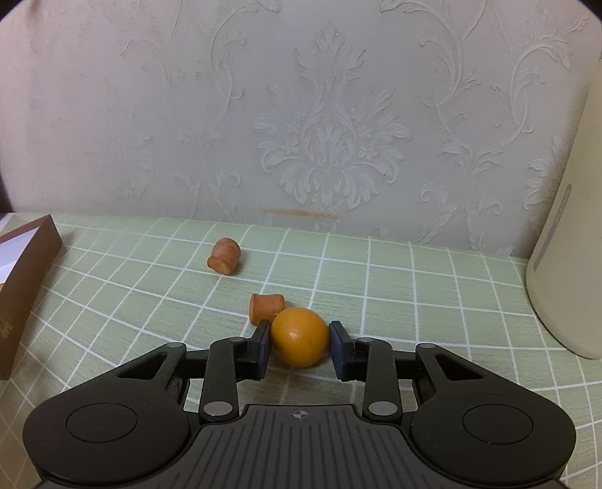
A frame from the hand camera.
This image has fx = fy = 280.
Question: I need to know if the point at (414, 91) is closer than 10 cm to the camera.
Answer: No.

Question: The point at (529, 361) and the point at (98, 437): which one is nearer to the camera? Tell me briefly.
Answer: The point at (98, 437) sits closer.

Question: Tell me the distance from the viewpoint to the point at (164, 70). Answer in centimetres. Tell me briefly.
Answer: 21.2 cm or so.

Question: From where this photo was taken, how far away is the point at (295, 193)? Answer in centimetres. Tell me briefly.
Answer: 27.3 cm, roughly.

